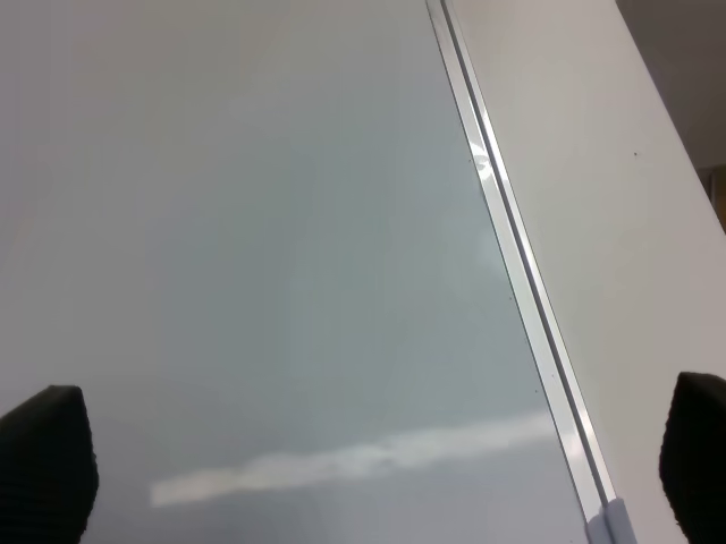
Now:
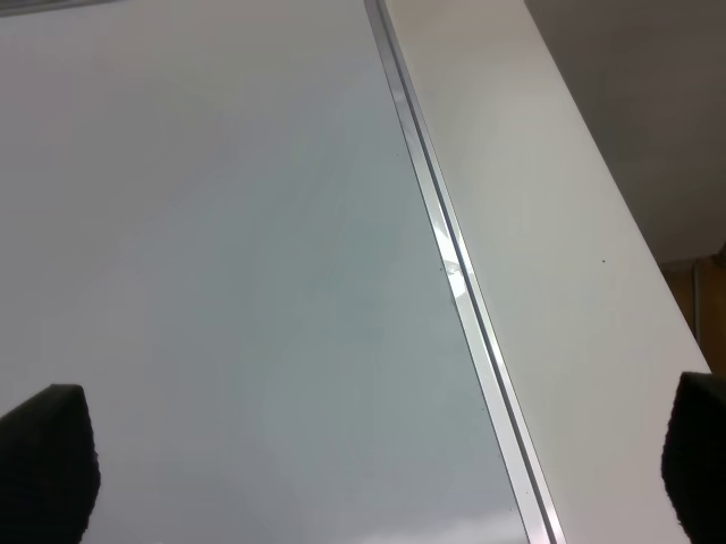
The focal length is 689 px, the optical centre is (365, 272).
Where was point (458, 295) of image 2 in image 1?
[489, 191]
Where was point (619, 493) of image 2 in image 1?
[654, 395]
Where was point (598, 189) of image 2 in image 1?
[642, 83]
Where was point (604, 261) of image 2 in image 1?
[646, 159]
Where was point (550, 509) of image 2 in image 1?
[582, 411]
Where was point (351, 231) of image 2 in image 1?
[378, 130]
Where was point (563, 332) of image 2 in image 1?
[600, 234]
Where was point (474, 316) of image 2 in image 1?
[506, 216]
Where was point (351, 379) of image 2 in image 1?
[379, 282]
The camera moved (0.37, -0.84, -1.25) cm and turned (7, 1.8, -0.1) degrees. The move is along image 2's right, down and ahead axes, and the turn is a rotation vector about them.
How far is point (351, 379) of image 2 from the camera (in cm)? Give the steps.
Match in image 1: (379, 282)
Lens distortion: small
With the camera's turn undone = (379, 282) rotated by (-7, -1.8, 0.1) degrees = (357, 367)
Shift in y = 367 - 379 = -12 px
Pixels from centre = 367 - 272 = 95 px
Depth = (focal length * move down - pixels from centre * move ahead) / shift = (689 * (-0.84) - 95 * (-1.25)) / (-12) = (-578.76 - (-118.75)) / (-12) = -460.01 / (-12) = 38.3 cm
